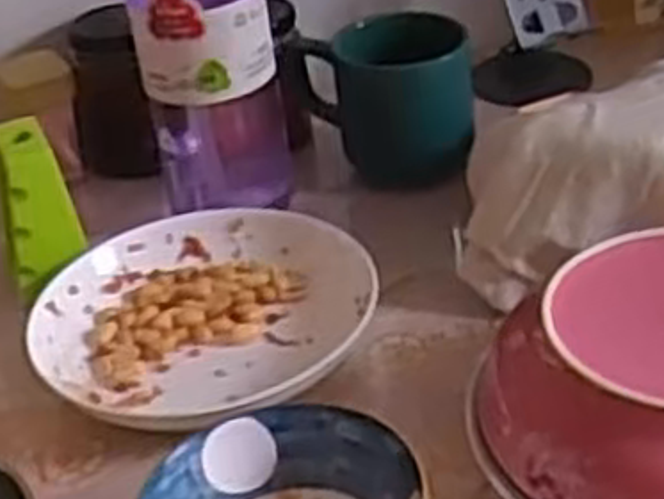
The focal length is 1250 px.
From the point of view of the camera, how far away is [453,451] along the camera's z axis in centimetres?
58.7

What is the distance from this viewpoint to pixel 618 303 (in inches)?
21.32

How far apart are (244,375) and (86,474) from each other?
9.0 cm

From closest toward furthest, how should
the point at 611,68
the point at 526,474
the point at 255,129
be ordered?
1. the point at 526,474
2. the point at 255,129
3. the point at 611,68

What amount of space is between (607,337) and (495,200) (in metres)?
0.152

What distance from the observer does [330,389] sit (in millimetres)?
637

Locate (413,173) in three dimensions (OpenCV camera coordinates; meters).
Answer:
(0.051, -0.047, 0.779)

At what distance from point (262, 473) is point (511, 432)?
107 millimetres

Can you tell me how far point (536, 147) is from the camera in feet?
2.155

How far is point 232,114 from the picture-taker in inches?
29.62

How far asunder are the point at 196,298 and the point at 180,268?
32 mm

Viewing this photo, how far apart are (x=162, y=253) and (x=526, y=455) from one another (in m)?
0.285

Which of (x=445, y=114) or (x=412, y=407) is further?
(x=445, y=114)

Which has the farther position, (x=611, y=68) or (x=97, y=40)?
(x=611, y=68)

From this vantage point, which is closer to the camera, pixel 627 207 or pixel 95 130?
pixel 627 207

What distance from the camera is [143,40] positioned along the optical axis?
704 mm

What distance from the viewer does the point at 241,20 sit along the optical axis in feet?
2.279

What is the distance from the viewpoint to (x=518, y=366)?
53.0 centimetres

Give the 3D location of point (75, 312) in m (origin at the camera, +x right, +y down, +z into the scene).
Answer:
(-0.135, 0.033, 0.681)

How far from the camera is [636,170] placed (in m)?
0.632

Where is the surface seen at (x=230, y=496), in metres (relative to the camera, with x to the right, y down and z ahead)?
(-0.042, 0.103, 0.536)

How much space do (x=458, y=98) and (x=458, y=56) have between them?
2.6 cm

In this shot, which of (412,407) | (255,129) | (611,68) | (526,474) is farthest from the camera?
(611,68)
